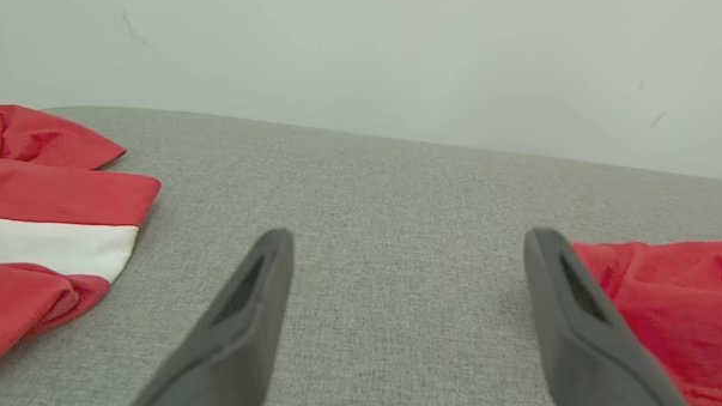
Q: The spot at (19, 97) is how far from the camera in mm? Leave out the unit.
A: 614
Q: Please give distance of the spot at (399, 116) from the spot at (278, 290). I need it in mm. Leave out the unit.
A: 522
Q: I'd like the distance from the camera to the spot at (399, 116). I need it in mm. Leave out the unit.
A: 605
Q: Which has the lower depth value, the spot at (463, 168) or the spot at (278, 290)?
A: spot at (278, 290)
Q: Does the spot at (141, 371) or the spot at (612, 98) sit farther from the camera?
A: spot at (612, 98)
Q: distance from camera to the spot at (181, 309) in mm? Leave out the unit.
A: 248
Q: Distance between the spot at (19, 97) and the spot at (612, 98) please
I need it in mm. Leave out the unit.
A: 608
